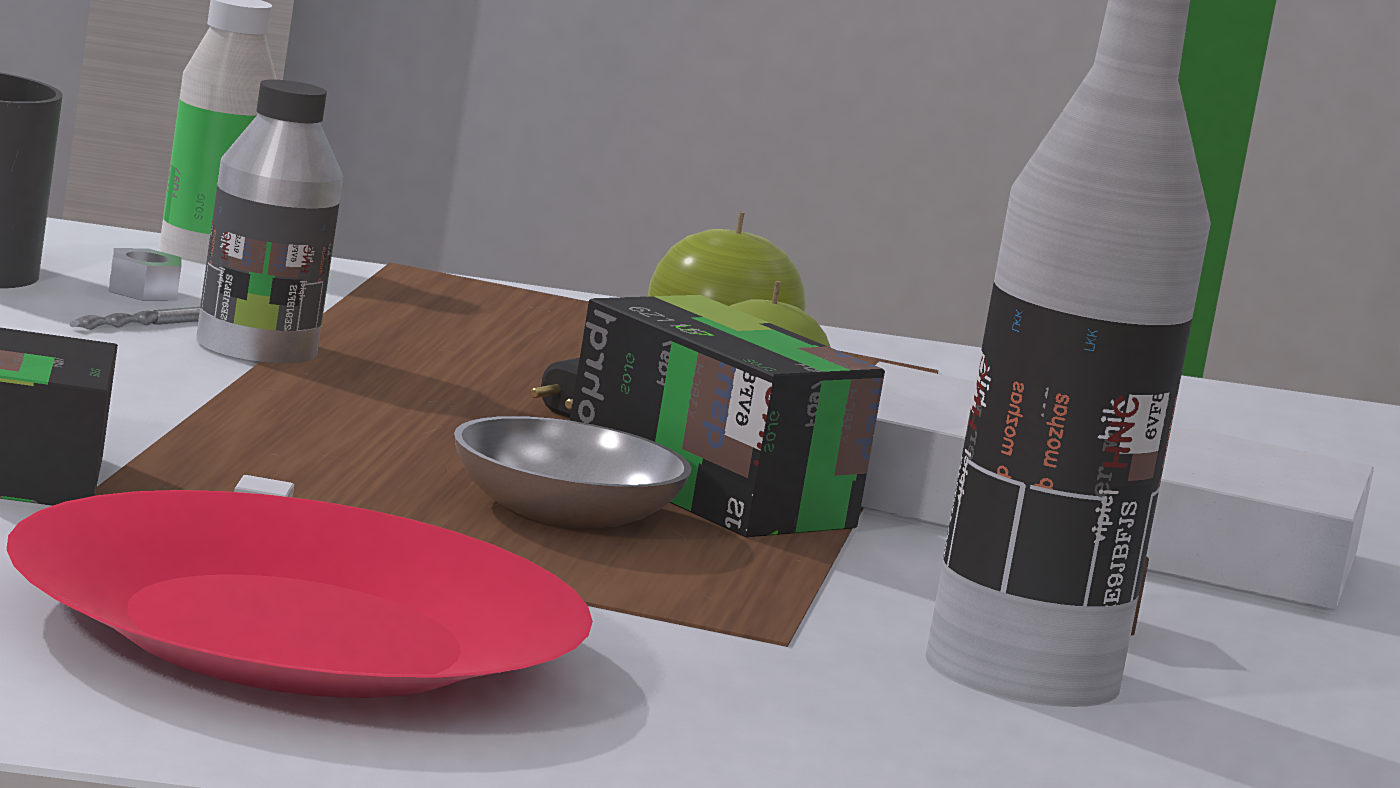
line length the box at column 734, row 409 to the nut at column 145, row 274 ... 0.36 m
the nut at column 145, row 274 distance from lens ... 2.04 m
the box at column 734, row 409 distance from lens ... 1.80 m
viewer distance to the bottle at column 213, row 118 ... 2.12 m
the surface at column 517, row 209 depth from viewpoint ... 5.15 m
